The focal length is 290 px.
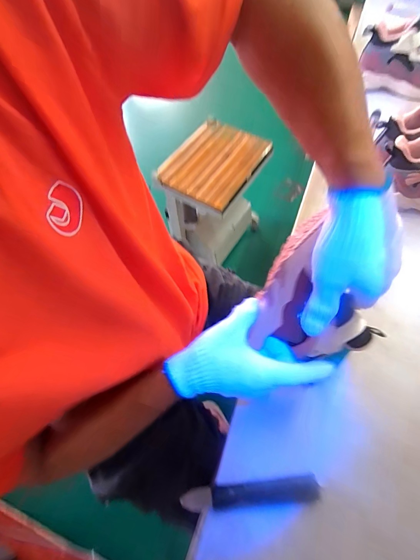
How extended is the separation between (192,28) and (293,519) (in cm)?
51.5

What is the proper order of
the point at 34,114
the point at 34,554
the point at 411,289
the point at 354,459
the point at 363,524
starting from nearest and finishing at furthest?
1. the point at 34,114
2. the point at 363,524
3. the point at 354,459
4. the point at 411,289
5. the point at 34,554

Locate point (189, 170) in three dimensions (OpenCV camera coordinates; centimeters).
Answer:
(-7.1, -37.8, 100.9)

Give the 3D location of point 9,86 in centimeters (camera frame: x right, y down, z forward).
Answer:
(-12.7, -12.3, 18.6)

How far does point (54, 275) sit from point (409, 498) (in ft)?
1.544

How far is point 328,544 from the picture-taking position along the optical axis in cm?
33.8

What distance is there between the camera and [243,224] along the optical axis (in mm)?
1431

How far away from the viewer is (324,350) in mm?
380

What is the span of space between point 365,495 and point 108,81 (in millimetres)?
530

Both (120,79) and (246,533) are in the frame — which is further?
(246,533)

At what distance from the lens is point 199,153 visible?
1.048 metres

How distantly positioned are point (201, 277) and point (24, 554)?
943 mm

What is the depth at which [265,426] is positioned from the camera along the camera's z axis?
403 millimetres

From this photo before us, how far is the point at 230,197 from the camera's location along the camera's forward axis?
975 mm

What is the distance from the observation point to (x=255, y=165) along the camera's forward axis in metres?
1.021

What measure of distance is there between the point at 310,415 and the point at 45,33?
18.86 inches

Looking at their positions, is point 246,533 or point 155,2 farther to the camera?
point 246,533

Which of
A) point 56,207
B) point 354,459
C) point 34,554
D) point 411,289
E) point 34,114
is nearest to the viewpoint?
point 34,114

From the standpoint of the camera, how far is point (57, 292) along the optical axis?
230mm

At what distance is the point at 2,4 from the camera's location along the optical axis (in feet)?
0.542

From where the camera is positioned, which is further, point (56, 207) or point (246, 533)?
point (246, 533)

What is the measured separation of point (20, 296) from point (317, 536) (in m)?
0.411

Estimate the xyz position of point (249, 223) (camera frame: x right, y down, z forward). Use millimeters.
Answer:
(192, -278, 1439)
